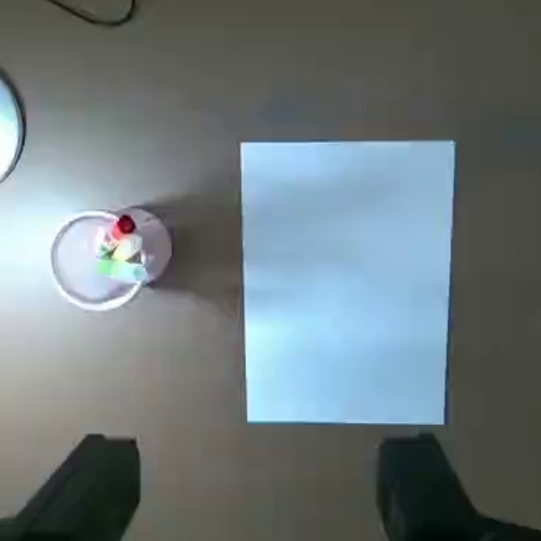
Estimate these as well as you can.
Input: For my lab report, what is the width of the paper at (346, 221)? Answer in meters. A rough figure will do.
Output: I'd say 0.21 m.
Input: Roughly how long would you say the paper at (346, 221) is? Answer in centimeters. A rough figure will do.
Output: around 29 cm
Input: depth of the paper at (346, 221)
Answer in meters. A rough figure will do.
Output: Somewhere near 0.57 m.
